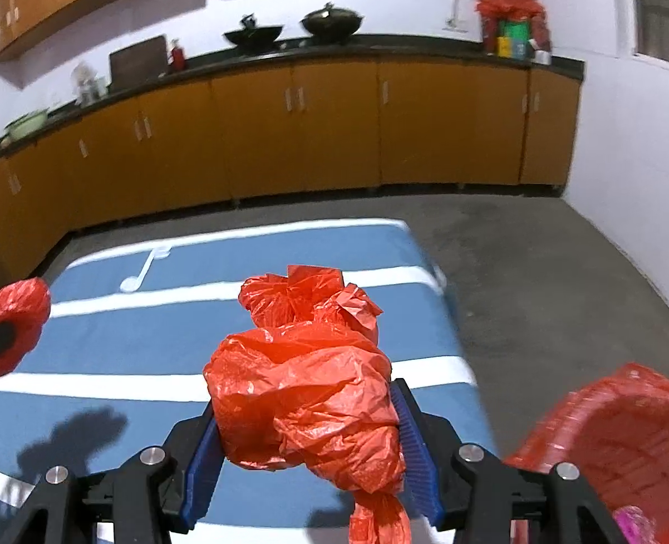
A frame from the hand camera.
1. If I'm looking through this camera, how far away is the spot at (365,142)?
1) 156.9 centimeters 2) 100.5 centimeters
1) 156.9 centimeters
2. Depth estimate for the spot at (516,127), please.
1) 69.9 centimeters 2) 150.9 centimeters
2) 150.9 centimeters
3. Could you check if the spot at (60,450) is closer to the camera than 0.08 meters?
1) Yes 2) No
2) No
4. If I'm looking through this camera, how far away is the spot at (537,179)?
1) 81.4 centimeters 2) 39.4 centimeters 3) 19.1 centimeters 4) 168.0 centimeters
4) 168.0 centimeters
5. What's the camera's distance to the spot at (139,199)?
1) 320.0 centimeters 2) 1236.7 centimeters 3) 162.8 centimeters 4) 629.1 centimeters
3) 162.8 centimeters
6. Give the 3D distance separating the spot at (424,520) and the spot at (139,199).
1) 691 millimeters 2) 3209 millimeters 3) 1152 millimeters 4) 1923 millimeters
4) 1923 millimeters
